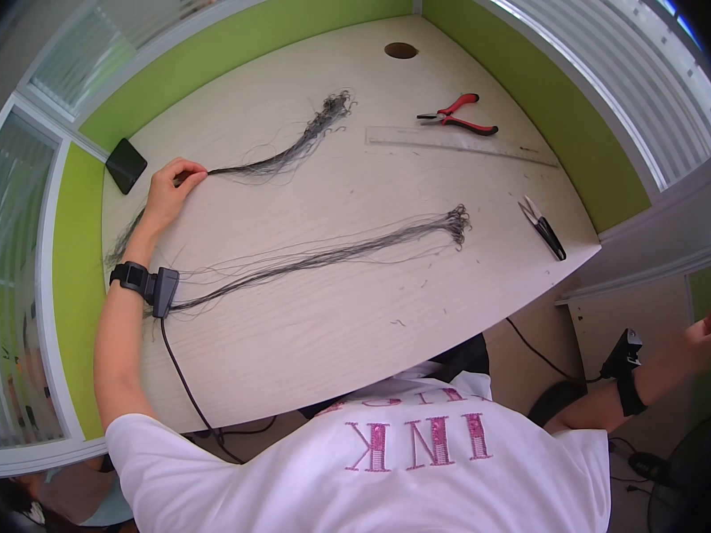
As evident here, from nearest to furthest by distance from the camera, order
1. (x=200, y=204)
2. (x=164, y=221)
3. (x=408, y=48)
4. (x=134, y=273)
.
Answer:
1. (x=134, y=273)
2. (x=164, y=221)
3. (x=200, y=204)
4. (x=408, y=48)

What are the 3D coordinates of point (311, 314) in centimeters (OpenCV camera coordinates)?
(-5.1, 5.6, 31.0)

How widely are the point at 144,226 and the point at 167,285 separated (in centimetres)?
8.7

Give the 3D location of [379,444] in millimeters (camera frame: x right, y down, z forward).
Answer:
(24, 162, 211)

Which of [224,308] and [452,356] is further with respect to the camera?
[452,356]

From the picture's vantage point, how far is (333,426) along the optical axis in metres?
0.226

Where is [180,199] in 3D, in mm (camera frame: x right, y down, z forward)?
(-248, -95, 323)

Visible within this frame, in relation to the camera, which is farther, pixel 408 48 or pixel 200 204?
pixel 408 48

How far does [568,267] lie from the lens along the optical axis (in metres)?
0.295

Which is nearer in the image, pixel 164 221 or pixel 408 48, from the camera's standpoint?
pixel 164 221

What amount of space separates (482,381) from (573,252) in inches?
10.39

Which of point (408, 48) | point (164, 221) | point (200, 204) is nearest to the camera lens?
point (164, 221)

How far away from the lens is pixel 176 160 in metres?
0.314

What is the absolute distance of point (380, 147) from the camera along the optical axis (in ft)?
1.124

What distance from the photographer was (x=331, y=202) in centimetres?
33.3

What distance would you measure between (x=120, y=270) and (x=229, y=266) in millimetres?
153

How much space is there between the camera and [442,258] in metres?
0.312

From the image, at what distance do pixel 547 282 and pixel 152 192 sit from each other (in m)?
0.542

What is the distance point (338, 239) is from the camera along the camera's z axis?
1.058 ft

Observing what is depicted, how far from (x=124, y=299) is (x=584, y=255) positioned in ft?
2.045

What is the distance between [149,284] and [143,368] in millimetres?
148

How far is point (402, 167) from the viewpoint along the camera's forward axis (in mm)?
335

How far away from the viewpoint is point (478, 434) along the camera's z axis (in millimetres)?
194
